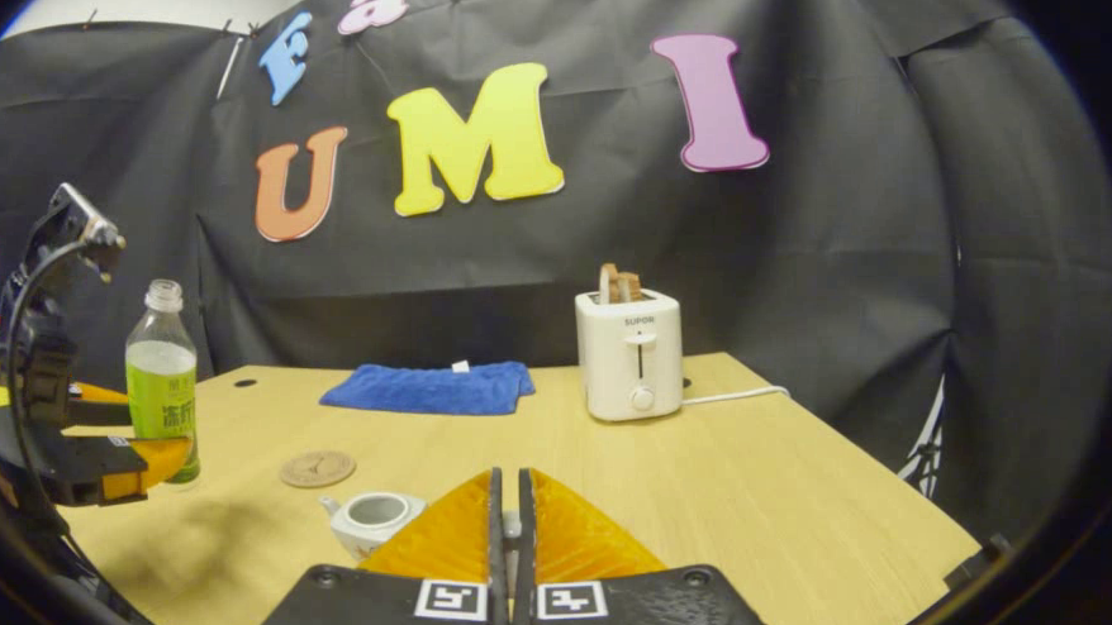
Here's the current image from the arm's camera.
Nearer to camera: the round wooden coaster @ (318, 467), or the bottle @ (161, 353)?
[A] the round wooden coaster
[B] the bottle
B
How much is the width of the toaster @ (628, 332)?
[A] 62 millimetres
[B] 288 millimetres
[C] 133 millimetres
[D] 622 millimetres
C
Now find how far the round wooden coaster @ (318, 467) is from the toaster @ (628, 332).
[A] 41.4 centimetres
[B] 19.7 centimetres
A
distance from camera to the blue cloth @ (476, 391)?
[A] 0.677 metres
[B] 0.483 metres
A
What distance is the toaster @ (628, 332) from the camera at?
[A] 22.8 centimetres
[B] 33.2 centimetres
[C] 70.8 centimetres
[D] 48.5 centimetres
D
